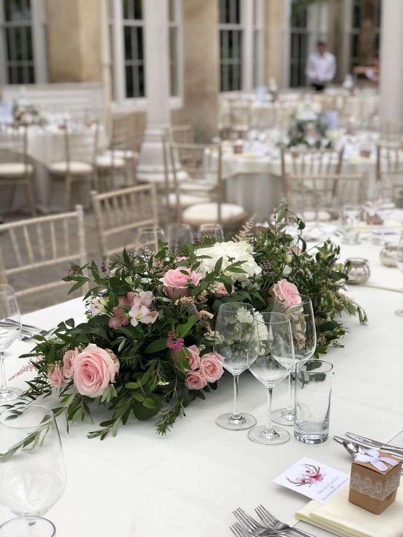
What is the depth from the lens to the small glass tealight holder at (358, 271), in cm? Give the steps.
Opposite edges: (358, 257), (358, 285)
Actual size across the line of sight ≈ 9.1 cm
Size in pixels = 285 - 257 = 28 px
Focal length ≈ 700 px
Distance = focal length * actual size / size in pixels = 700 * 9.1 / 28 = 227.5 cm
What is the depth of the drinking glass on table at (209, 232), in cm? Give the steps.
Opposite edges: (198, 229), (223, 235)
Actual size across the line of sight ≈ 8.1 cm
Size in pixels = sqrt((223 - 198)^2 + (235 - 229)^2) = 26 px
Distance = focal length * actual size / size in pixels = 700 * 8.1 / 26 = 218.1 cm
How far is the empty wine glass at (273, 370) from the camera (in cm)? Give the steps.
Opposite edges: (271, 312), (271, 445)
Actual size across the line of sight ≈ 24.8 cm
Size in pixels = 445 - 312 = 133 px
Distance = focal length * actual size / size in pixels = 700 * 24.8 / 133 = 130.5 cm
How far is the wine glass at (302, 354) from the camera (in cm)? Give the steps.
Opposite edges: (293, 306), (291, 426)
Actual size across the line of sight ≈ 24.3 cm
Size in pixels = sqrt((293 - 291)^2 + (426 - 306)^2) = 120 px
Distance = focal length * actual size / size in pixels = 700 * 24.3 / 120 = 141.8 cm
